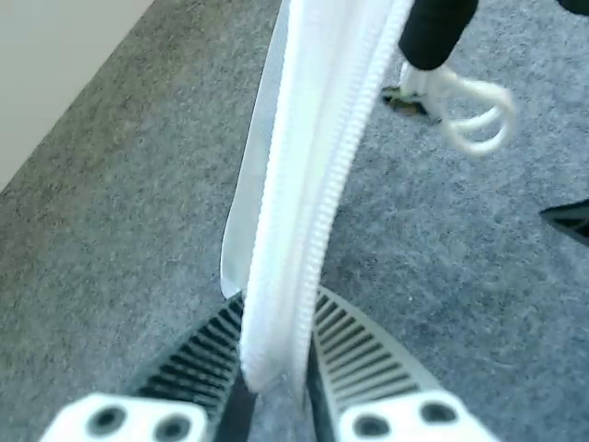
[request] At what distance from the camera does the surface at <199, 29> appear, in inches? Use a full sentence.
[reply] The surface at <199, 29> has a depth from the camera of 15.0 in.
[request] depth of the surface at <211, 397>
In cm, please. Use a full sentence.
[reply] From where the picture was taken, the surface at <211, 397> is about 8.5 cm away.
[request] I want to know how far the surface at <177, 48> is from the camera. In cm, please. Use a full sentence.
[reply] Seen from the camera, the surface at <177, 48> lies at a depth of 38.5 cm.
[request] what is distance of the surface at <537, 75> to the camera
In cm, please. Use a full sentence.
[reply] The surface at <537, 75> sits 25.0 cm from the camera.
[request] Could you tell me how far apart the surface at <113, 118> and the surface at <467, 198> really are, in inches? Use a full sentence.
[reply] The surface at <113, 118> and the surface at <467, 198> are 12.3 in apart.
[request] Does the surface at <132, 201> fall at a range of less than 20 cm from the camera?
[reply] no
